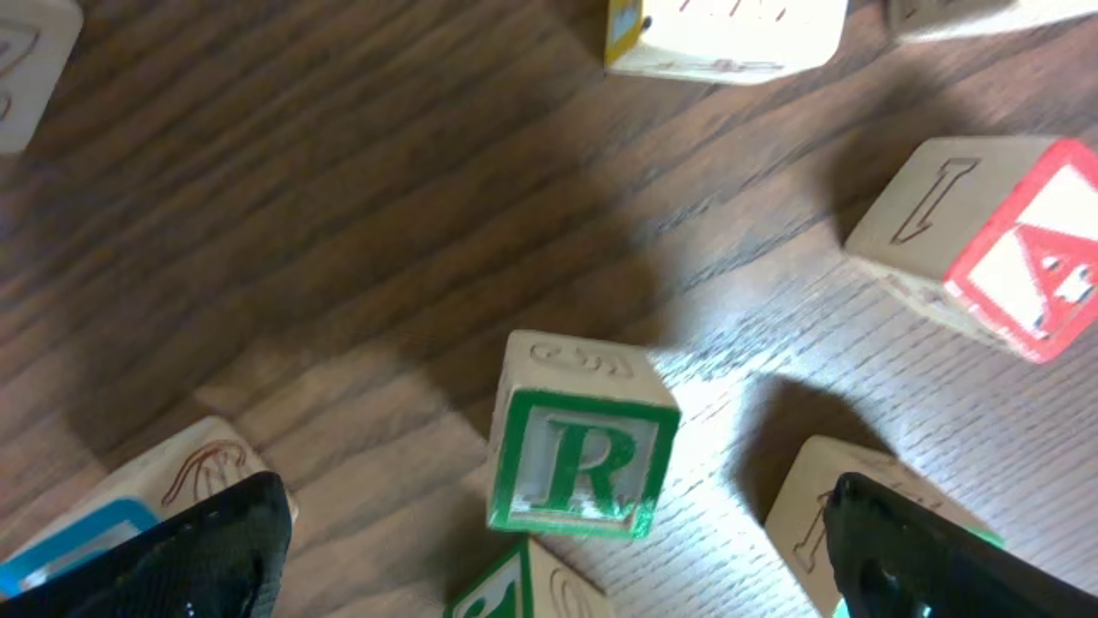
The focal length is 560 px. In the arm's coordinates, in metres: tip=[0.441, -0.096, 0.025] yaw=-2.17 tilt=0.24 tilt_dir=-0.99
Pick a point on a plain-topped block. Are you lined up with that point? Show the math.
Plain-topped block: pixel (829, 457)
Spot straight below the gripper: (546, 500)
Error right in the image ~ 0.067 m
Error up in the image ~ -0.008 m, ignoring height (the point only appears above the landing spot because of the viewpoint)
Image right, in the arm's axes = (cos(yaw), sin(yaw)) = (cos(-2.17), sin(-2.17)) = (-0.564, -0.826)
Image up, in the arm's axes = (-sin(yaw), cos(yaw)) = (0.826, -0.564)
Move = error right * image right + error up * image up = 0.067 * (-0.564, -0.826) + (-0.008) * (0.826, -0.564) = (-0.044, -0.051) m
Goal = tip + move = (0.441, -0.096) + (-0.044, -0.051) = (0.397, -0.147) m
Length of the move = sqrt((-0.044)**2 + (-0.051)**2) = 0.067 m
Lined up (within 0.02 m)? 0.067 >= 0.02, so no
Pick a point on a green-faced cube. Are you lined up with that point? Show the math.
Green-faced cube: pixel (532, 589)
Spot straight below the gripper: (546, 500)
Error right in the image ~ -0.001 m
Error up in the image ~ -0.030 m
Image right, in the arm's axes = (cos(yaw), sin(yaw)) = (cos(-2.17), sin(-2.17)) = (-0.564, -0.826)
Image up, in the arm's axes = (-sin(yaw), cos(yaw)) = (0.826, -0.564)
Move = error right * image right + error up * image up = -0.001 * (-0.564, -0.826) + (-0.030) * (0.826, -0.564) = (-0.024, 0.018) m
Goal = tip + move = (0.441, -0.096) + (-0.024, 0.018) = (0.417, -0.078) m
Length of the move = sqrt((-0.024)**2 + 0.018**2) = 0.030 m
Lined up (within 0.02 m)? 0.030 >= 0.02, so no
